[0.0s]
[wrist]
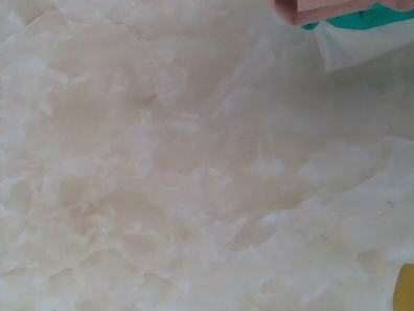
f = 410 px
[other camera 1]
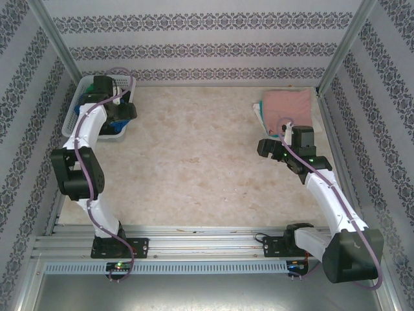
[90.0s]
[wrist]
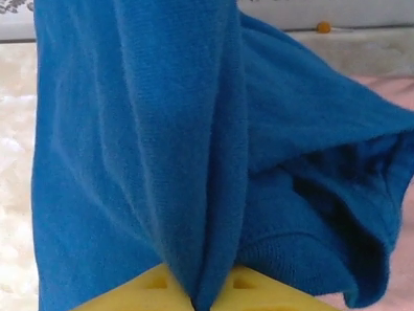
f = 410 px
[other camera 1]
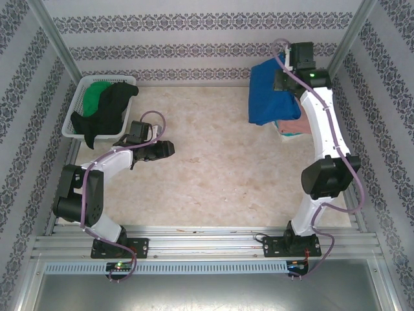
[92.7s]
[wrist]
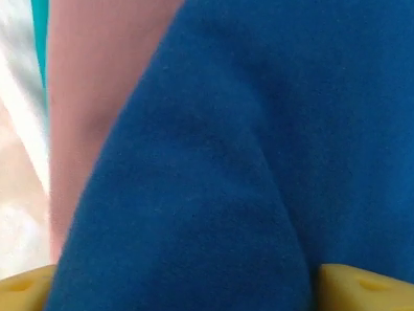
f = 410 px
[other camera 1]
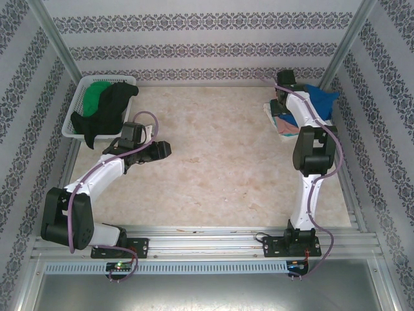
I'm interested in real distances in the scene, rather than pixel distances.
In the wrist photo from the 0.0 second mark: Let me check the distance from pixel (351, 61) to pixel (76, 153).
about 19.5 centimeters
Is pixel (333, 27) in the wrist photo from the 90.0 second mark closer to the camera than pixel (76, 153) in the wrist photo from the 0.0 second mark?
no
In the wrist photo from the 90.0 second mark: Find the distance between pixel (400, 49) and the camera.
about 46.9 centimeters
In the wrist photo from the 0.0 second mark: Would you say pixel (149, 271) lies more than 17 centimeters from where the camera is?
yes
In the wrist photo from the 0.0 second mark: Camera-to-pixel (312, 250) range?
about 23.3 centimeters
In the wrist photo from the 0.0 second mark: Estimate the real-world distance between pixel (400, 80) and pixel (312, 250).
about 11.0 centimeters
